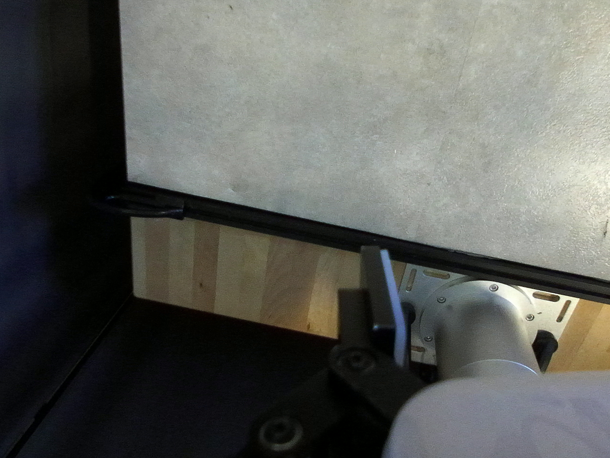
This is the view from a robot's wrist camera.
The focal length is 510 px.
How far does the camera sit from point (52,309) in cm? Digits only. 74.3
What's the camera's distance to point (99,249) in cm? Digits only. 82.5
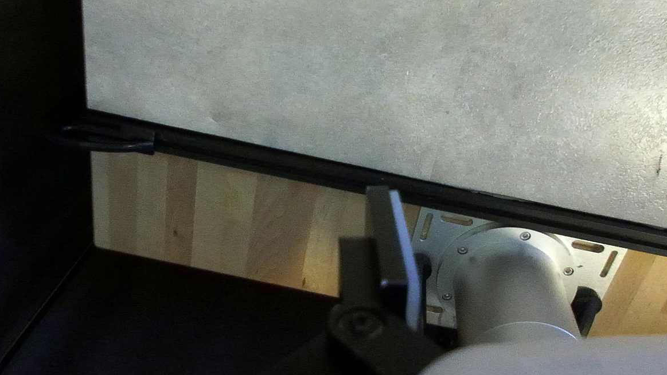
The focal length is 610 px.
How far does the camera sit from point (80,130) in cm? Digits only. 51.0
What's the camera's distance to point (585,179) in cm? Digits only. 50.6
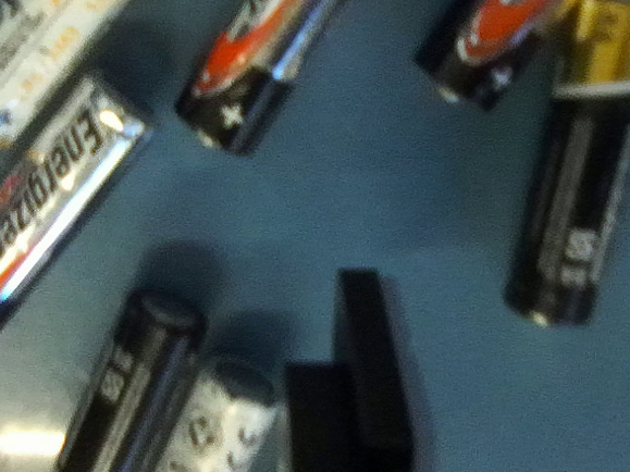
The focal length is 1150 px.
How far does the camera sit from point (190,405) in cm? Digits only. 18.5
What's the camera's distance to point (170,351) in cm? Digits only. 17.9
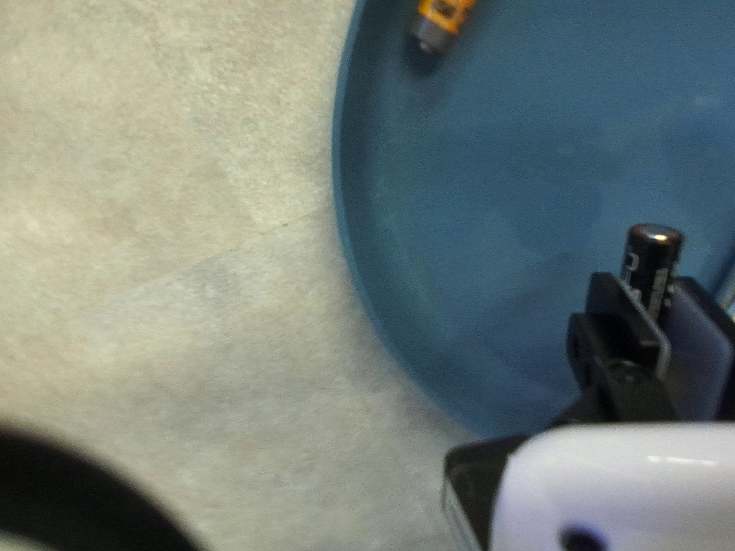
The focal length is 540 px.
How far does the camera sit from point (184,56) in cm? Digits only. 17.3
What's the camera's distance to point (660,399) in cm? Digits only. 10.1
